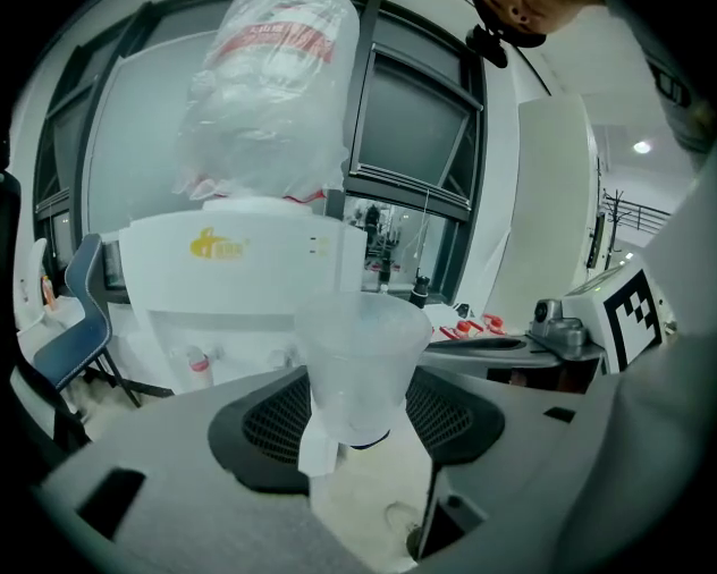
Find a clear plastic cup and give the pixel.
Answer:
(360, 348)

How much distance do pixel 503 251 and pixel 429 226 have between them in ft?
2.29

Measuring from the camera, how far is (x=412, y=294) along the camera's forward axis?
91.9 cm

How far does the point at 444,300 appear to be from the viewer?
3.975 ft

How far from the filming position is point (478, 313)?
3.232 feet

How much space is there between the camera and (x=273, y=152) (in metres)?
0.17

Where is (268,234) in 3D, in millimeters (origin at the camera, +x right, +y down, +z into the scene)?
(-84, -49, 146)

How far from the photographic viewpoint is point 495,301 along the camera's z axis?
0.88m

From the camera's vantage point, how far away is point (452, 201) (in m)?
0.90

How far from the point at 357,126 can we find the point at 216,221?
2.729ft

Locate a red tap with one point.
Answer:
(199,362)

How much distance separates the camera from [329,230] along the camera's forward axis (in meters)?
0.16

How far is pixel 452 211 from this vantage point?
945 mm

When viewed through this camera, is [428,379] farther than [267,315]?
No

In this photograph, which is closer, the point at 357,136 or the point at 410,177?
the point at 357,136

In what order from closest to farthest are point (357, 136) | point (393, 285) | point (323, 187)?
point (323, 187)
point (357, 136)
point (393, 285)

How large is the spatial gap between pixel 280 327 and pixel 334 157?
0.927ft

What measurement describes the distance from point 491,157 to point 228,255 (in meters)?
1.46

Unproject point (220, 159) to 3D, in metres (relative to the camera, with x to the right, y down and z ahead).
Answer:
(-0.172, -0.158, 0.148)
